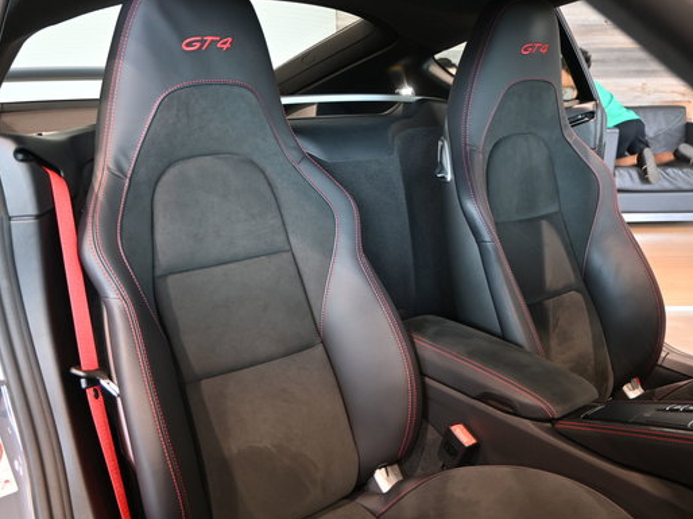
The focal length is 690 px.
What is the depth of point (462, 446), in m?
1.171
